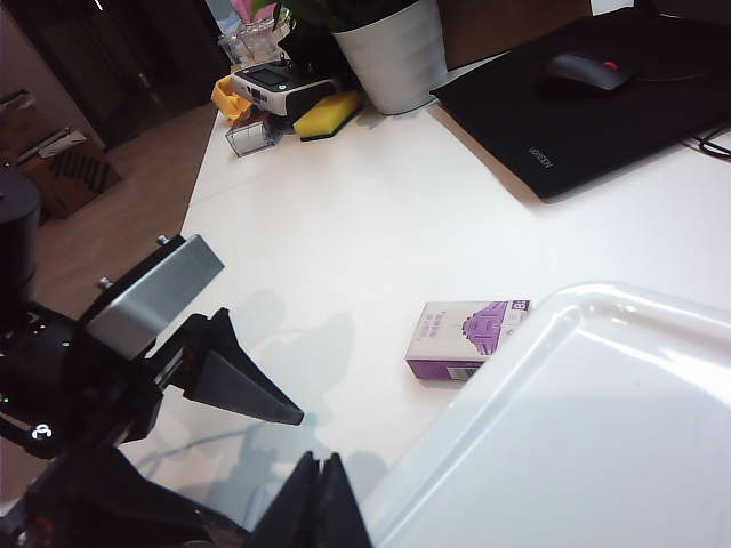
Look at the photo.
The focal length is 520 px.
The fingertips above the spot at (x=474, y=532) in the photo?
yes
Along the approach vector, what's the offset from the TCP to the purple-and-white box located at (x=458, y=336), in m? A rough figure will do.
0.20 m
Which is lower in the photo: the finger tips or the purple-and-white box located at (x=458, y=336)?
the finger tips
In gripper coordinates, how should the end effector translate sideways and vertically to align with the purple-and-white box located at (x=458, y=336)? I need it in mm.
right: 61 mm / down: 130 mm
